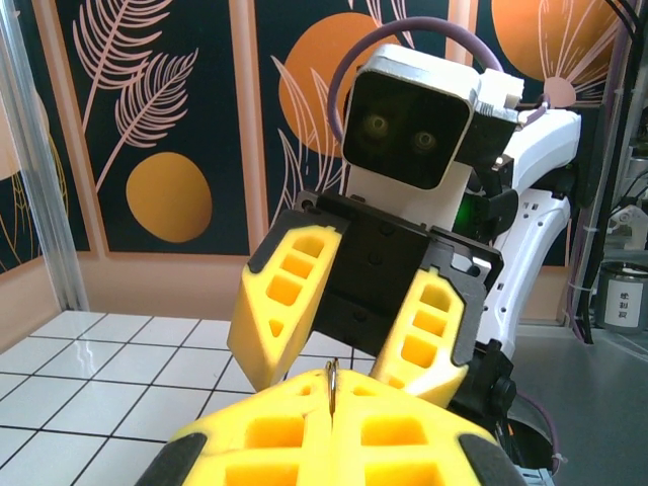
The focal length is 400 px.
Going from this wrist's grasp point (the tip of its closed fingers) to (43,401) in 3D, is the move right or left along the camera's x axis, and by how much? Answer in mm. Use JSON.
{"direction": "left", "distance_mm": 403}

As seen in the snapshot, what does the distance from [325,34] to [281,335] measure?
0.646 meters

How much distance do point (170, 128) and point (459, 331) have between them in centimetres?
72.6

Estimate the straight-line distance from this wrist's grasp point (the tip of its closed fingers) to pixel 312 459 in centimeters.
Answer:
3.6

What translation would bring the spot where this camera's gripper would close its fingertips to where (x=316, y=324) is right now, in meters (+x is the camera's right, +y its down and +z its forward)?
(-0.004, 0.004, 0.102)

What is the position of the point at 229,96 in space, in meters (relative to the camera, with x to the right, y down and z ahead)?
(-0.163, -0.262, 0.703)

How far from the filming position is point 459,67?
5.50 inches

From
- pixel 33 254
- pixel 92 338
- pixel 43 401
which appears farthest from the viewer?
pixel 33 254

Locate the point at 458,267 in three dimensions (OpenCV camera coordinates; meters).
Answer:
(0.052, 0.009, 0.154)

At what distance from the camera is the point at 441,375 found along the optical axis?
0.121 meters

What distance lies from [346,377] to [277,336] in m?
0.046

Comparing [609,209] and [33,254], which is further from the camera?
[33,254]

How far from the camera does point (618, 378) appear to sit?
1.963ft

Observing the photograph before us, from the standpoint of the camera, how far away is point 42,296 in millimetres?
818

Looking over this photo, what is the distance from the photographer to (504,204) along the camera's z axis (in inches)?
11.48

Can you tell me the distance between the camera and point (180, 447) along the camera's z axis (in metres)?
0.061

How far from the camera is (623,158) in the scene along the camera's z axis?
638 mm

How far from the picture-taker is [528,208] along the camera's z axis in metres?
0.453

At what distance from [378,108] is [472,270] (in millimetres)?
72

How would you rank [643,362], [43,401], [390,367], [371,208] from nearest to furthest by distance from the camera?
[390,367] < [371,208] < [43,401] < [643,362]

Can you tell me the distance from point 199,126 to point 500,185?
0.585 meters

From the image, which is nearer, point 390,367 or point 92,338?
point 390,367

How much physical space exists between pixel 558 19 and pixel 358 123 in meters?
0.649

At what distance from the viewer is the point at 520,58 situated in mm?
632

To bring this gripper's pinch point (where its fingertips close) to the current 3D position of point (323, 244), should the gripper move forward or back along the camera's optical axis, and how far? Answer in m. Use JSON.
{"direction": "forward", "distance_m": 0.058}

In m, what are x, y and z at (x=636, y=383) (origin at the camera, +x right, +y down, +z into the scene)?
(0.466, 0.205, 0.588)
